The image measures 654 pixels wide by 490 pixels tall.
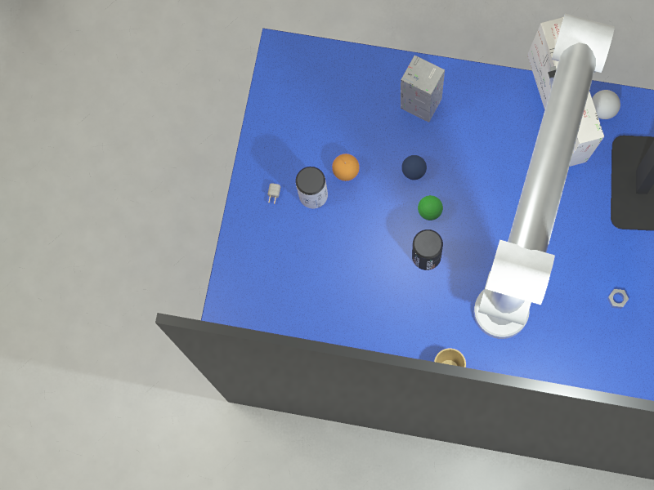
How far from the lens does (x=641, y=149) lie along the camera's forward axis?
123.81 inches

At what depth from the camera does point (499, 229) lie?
3.126 m

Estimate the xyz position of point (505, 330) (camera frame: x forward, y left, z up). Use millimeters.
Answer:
(3036, -391, -187)

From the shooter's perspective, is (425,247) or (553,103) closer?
(553,103)

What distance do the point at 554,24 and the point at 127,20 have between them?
160.2cm

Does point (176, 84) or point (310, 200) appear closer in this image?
point (310, 200)

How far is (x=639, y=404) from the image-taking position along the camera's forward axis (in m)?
2.583

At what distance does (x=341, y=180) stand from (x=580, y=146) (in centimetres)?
54.9

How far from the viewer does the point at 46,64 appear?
4.103 m

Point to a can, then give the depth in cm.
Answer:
(427, 249), 299.8 cm

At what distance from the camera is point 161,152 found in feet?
13.193

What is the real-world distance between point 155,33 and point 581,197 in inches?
60.92

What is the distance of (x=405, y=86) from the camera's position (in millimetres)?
3043

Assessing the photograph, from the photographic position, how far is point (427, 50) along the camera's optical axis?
4057 millimetres

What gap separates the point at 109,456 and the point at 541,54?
166.8cm

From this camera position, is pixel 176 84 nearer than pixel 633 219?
No

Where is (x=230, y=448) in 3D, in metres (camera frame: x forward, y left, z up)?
(3.809, 0.266, -0.561)

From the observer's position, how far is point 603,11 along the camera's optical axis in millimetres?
4060
